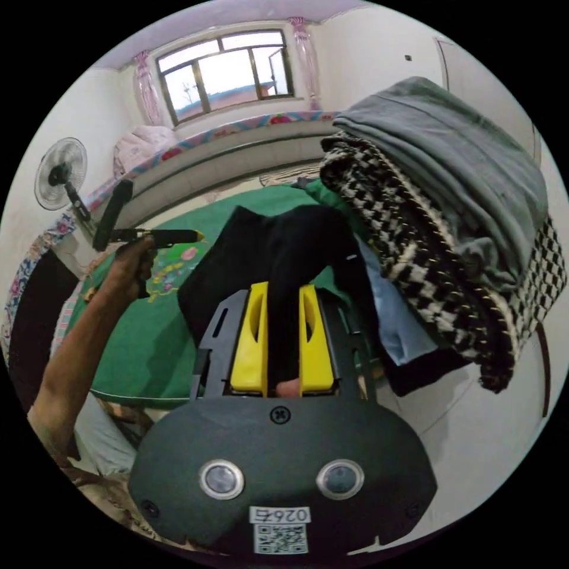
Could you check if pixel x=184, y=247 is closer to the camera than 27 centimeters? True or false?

False.

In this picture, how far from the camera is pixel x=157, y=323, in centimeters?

35.8 centimeters.

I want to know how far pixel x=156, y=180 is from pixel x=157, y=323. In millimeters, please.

1215 millimeters.

